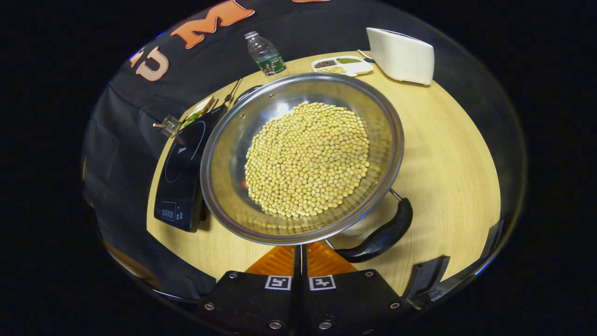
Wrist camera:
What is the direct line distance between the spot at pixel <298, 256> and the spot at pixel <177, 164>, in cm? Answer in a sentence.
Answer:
The real-world distance between the spot at pixel <298, 256> and the spot at pixel <177, 164> is approximately 35.8 centimetres.
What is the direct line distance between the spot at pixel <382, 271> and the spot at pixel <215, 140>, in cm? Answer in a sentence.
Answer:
The real-world distance between the spot at pixel <382, 271> and the spot at pixel <215, 140> is approximately 30.6 centimetres.
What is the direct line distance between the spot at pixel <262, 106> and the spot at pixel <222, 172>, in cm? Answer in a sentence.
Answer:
The real-world distance between the spot at pixel <262, 106> and the spot at pixel <222, 172> is approximately 13.1 centimetres.
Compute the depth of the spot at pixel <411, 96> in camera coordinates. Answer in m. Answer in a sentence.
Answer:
From where the picture was taken, the spot at pixel <411, 96> is about 0.201 metres away.
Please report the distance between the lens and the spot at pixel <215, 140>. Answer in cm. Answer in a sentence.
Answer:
The camera sees the spot at pixel <215, 140> at a depth of 19.8 centimetres.
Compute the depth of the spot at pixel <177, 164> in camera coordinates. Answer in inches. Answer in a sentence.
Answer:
The range from the camera to the spot at pixel <177, 164> is 10.8 inches.
